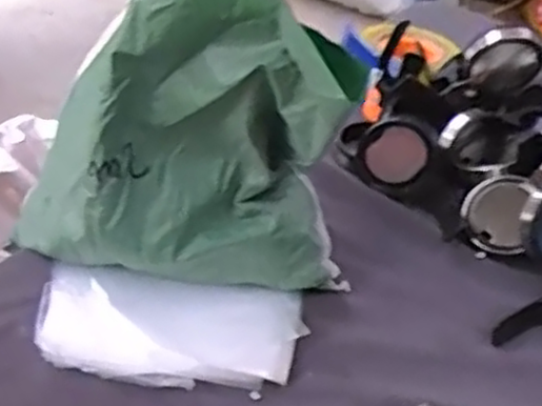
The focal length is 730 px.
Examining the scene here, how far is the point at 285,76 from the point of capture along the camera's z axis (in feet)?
1.533

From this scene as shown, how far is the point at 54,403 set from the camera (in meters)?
0.473

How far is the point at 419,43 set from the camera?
83.9cm

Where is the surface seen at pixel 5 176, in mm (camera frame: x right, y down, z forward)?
(-277, -29, 736)

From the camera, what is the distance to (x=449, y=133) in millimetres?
733

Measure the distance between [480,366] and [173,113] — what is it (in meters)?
0.299

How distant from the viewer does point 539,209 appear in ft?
2.085

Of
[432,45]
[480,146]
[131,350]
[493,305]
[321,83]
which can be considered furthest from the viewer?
[432,45]

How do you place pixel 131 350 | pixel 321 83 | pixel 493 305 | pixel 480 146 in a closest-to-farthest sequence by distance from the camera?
pixel 321 83 → pixel 131 350 → pixel 493 305 → pixel 480 146

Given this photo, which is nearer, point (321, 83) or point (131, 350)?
point (321, 83)

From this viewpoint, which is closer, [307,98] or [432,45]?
[307,98]

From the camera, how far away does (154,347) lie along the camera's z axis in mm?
515

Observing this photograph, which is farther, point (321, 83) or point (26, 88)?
point (26, 88)

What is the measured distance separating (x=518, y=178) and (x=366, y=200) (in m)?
0.128

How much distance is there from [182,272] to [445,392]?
0.211 meters

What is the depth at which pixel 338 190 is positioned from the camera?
0.696 metres

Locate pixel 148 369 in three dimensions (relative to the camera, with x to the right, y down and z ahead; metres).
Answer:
(-0.086, 0.118, 0.503)

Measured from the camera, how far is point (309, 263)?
58.8 cm

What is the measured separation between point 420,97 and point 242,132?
1.007 ft

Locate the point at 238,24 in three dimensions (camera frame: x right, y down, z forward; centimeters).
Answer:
(-2.2, -11.0, 46.7)

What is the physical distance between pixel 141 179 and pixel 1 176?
264 mm

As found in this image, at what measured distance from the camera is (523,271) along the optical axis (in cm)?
67.1

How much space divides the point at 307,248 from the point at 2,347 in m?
0.246
